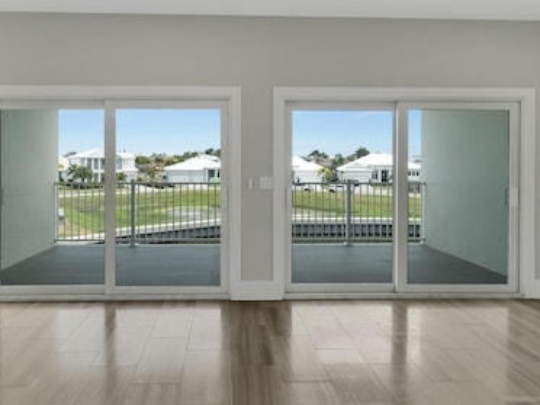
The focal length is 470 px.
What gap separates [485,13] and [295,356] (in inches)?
147

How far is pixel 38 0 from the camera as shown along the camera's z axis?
407cm

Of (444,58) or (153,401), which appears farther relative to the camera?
(444,58)

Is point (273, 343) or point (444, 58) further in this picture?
point (444, 58)

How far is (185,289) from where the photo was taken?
4.74 metres

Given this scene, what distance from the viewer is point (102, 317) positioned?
4.07 m

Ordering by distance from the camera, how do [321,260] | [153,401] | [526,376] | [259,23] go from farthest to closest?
[321,260]
[259,23]
[526,376]
[153,401]

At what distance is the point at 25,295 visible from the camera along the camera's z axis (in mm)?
4583

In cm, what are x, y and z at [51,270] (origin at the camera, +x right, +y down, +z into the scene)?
(-229, 71, 475)

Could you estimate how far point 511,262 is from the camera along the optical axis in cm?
514

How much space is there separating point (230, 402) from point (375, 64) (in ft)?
11.7

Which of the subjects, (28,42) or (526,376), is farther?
(28,42)

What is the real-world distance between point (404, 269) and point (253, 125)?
7.05 feet

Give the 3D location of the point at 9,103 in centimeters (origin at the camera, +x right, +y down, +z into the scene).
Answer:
(-262, -99, 449)

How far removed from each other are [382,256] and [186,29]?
10.8 ft

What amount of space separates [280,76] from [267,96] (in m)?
0.24

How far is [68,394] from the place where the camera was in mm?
2608

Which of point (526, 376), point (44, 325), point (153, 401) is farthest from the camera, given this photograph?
point (44, 325)

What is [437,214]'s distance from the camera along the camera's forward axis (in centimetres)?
515

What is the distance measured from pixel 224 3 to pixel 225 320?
2.85 m

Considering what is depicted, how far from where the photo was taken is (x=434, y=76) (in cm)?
487

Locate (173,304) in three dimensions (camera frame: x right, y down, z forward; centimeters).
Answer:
(-95, 99, 454)

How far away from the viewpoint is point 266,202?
473cm
